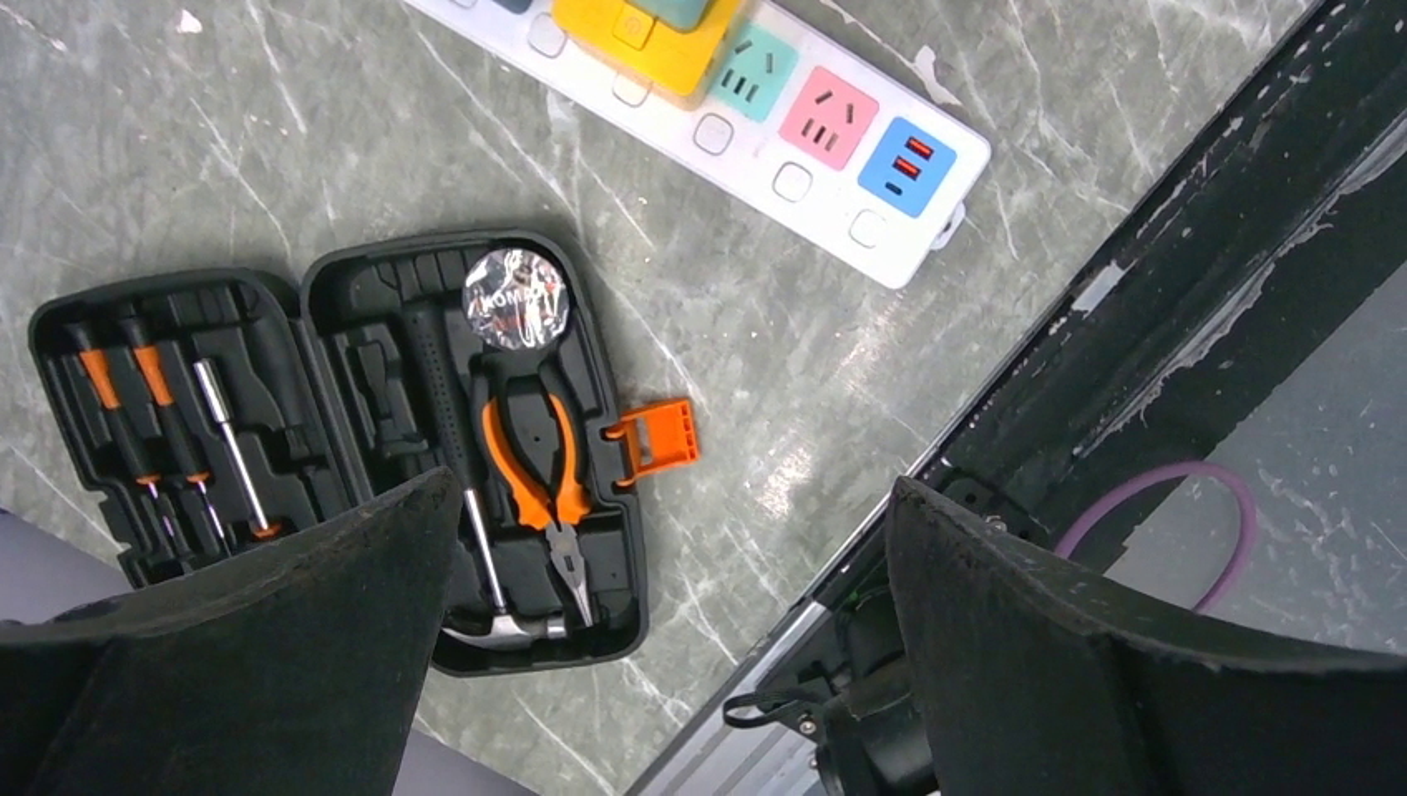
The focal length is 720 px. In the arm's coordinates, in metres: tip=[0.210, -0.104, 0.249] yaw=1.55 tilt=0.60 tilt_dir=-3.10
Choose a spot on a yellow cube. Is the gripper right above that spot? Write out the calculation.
Yellow cube: pixel (637, 40)
Going straight down, the gripper lands at: (711, 306)
Offset right in the picture ≈ -0.025 m
Offset up in the picture ≈ 0.110 m
Picture right, in the arm's axes = (cos(yaw), sin(yaw)) = (cos(1.55), sin(1.55)) = (0.021, 1.000)
Picture up, in the arm's axes = (-sin(yaw), cos(yaw)) = (-1.000, 0.021)
Move = offset right × picture right + offset up × picture up = -0.025 × (0.021, 1.000) + 0.110 × (-1.000, 0.021) = (-0.111, -0.023) m
Goal = tip + move = (0.210, -0.104) + (-0.111, -0.023) = (0.099, -0.127) m
Distance to move = √((-0.111)² + (-0.023)²) = 0.113 m
Lined up (within 0.02 m)? 0.113 ≥ 0.02, so no
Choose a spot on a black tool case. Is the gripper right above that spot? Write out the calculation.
Black tool case: pixel (319, 364)
Going straight down, the gripper lands at: (711, 306)
Offset right in the picture ≈ -0.199 m
Offset up in the picture ≈ -0.028 m
Picture right, in the arm's axes = (cos(yaw), sin(yaw)) = (cos(1.55), sin(1.55)) = (0.021, 1.000)
Picture up, in the arm's axes = (-sin(yaw), cos(yaw)) = (-1.000, 0.021)
Move = offset right × picture right + offset up × picture up = -0.199 × (0.021, 1.000) + (-0.028) × (-1.000, 0.021) = (0.024, -0.200) m
Goal = tip + move = (0.210, -0.104) + (0.024, -0.200) = (0.234, -0.304) m
Distance to move = √(0.024² + (-0.200)²) = 0.201 m
Lined up (within 0.02 m)? 0.201 ≥ 0.02, so no
